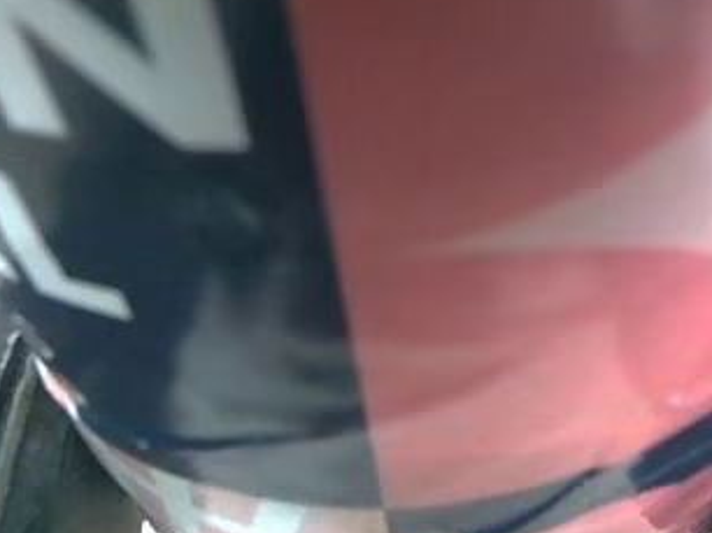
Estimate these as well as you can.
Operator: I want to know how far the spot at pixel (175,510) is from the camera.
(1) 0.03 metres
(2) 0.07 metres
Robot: (2) 0.07 metres
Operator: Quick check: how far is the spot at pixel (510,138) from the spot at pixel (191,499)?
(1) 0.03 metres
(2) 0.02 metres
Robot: (1) 0.03 metres
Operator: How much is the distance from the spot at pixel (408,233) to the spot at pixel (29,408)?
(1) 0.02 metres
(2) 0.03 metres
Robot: (2) 0.03 metres
